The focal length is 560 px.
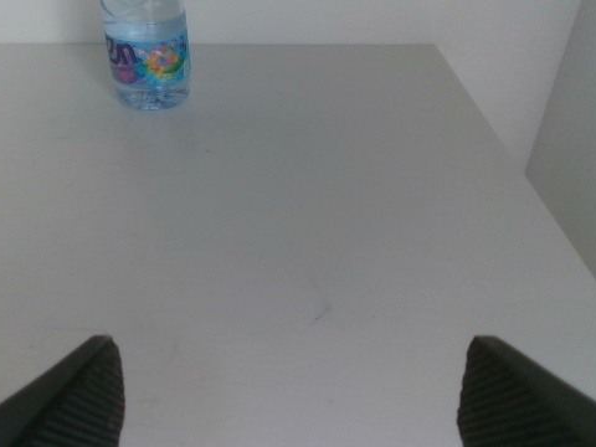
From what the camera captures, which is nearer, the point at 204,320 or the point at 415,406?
the point at 415,406

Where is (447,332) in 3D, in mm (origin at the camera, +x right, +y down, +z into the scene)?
(77, 56, 296)

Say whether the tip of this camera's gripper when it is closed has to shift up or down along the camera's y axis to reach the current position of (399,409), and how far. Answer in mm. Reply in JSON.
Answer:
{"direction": "down", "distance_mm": 51}

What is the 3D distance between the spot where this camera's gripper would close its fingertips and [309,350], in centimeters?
16.4

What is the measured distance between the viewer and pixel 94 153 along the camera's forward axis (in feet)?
1.366

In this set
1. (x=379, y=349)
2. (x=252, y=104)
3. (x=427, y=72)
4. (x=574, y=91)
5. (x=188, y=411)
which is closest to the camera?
(x=188, y=411)

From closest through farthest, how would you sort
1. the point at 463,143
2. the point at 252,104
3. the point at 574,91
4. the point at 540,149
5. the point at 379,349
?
the point at 379,349 → the point at 463,143 → the point at 252,104 → the point at 574,91 → the point at 540,149

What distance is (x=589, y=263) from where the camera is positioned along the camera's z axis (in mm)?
580

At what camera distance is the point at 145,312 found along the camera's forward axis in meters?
0.292

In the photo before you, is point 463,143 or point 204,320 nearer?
point 204,320

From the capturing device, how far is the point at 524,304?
317 mm

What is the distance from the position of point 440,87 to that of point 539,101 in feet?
0.644

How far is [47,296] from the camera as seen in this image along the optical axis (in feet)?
0.972

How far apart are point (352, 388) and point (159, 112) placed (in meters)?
0.307

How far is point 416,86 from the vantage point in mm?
543

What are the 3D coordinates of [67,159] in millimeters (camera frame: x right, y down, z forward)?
(-171, -48, 408)

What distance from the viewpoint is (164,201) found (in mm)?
373

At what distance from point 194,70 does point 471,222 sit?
31.3cm

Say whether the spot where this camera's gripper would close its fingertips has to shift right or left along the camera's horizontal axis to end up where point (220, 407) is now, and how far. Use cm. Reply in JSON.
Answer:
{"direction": "left", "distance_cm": 3.3}

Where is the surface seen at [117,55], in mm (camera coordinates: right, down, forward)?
(-145, -135, 444)

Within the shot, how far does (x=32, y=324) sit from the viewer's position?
28.0 centimetres

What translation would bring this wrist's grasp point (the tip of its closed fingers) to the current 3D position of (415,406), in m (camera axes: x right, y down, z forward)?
(0.054, 0.050, 0.140)

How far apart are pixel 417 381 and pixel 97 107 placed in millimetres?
355

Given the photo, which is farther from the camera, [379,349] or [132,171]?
[132,171]

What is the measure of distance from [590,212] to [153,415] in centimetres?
49.7

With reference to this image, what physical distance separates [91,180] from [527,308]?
28.9cm

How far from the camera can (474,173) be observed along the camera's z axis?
16.69 inches
